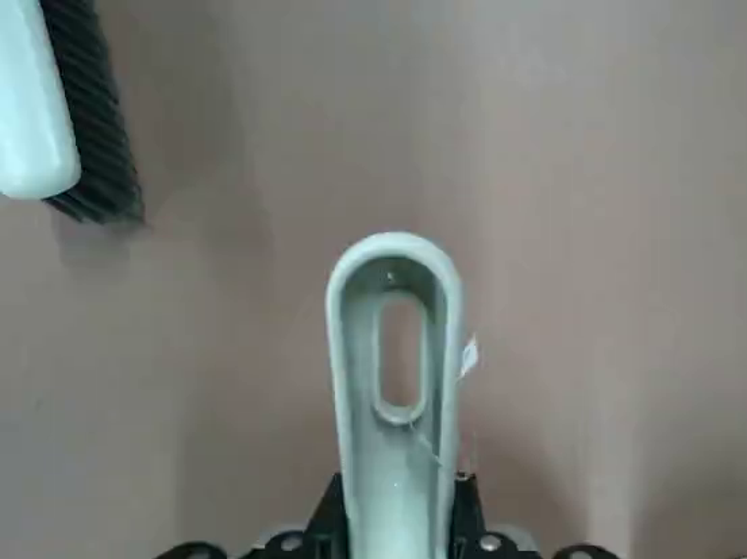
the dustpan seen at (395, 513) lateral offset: Left 0.2 centimetres
